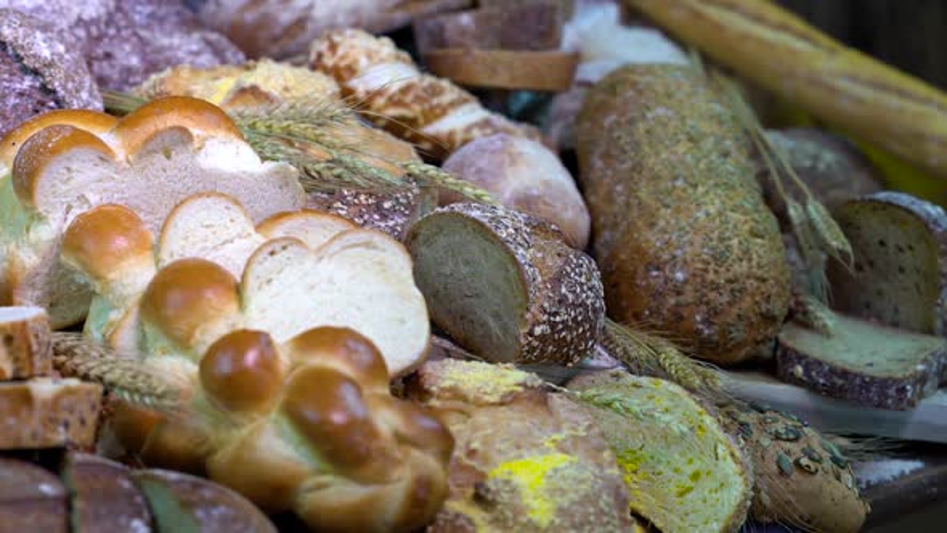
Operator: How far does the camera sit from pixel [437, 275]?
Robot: 999 millimetres
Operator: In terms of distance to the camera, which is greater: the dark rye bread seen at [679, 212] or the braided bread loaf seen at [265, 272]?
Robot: the dark rye bread
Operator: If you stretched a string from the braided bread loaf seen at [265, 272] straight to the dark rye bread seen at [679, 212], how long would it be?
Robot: 458 millimetres
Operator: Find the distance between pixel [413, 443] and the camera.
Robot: 775 millimetres
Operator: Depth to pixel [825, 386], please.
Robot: 1146 millimetres
